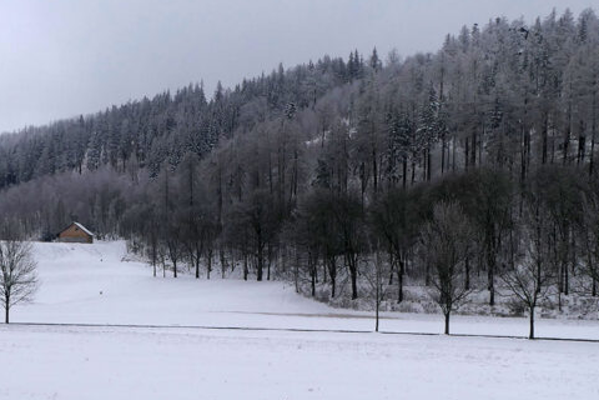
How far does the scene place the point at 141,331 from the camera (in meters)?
35.3

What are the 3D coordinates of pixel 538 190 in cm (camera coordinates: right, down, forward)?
(2502, -41, 6490)

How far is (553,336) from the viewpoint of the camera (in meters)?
37.4

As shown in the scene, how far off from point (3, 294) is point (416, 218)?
146ft

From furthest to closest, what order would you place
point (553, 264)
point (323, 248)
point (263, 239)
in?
1. point (263, 239)
2. point (323, 248)
3. point (553, 264)

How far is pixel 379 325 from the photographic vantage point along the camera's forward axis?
44.4 meters

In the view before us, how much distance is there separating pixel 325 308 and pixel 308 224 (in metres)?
12.2

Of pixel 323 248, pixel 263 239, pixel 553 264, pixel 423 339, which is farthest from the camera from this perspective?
pixel 263 239

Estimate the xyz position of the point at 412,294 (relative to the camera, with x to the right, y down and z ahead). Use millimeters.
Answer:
(11576, 10129, 59855)

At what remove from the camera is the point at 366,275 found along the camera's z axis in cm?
6590

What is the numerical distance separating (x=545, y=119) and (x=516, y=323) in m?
47.7

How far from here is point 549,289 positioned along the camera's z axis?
187 feet

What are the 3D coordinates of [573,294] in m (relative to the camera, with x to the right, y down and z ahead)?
(24.87, 9.10, 54.90)

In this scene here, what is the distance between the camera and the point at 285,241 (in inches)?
2962

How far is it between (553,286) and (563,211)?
729cm

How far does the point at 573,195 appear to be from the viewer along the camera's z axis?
60.5m

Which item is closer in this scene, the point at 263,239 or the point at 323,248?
the point at 323,248

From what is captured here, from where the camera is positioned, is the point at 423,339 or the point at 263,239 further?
the point at 263,239

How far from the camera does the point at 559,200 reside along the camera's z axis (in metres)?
60.6

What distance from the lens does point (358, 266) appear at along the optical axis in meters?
69.4

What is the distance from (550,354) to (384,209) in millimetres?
39760

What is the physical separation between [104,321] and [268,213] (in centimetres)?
3802
